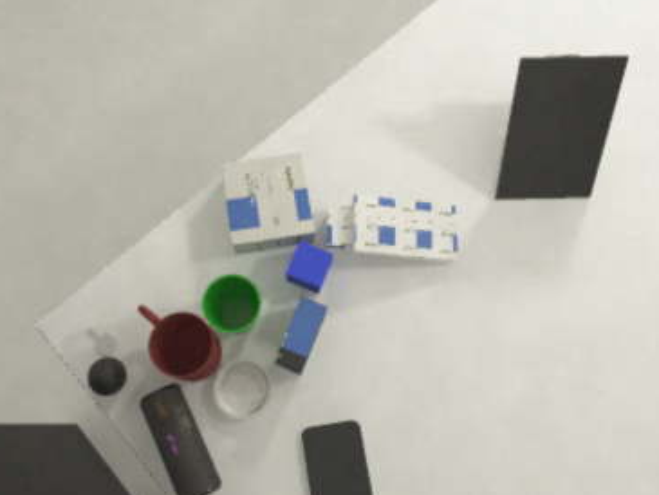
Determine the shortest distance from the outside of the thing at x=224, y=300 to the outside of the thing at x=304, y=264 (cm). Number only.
4.6

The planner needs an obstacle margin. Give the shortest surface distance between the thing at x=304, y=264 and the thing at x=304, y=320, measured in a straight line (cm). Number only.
2.1

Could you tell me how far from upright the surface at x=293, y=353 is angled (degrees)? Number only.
90

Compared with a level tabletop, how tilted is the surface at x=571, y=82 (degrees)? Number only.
51

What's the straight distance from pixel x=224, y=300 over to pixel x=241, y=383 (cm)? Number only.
10.7

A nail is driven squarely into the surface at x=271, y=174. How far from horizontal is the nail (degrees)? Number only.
90

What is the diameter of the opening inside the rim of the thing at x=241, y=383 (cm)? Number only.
6.6

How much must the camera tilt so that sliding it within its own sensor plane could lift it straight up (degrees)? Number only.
75

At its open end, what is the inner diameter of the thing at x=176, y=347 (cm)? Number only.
7.1

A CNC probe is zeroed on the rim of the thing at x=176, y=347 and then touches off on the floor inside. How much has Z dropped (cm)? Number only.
9.2

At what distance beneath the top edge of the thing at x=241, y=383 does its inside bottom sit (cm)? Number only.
0.9

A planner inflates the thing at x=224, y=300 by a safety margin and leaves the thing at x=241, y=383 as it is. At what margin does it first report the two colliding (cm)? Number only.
3.1

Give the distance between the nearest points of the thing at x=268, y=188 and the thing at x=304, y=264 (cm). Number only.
0.7

